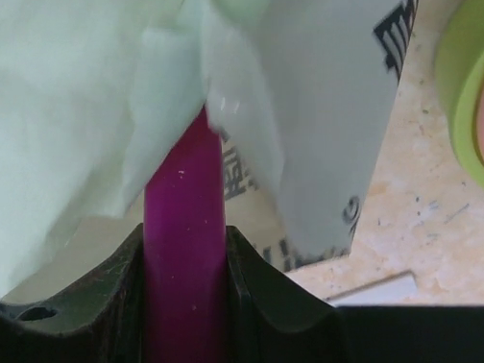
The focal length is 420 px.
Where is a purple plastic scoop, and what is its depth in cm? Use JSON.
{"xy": [185, 350], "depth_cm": 9.8}
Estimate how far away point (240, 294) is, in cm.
8.6
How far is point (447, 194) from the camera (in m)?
0.324
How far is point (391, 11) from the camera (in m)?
0.103
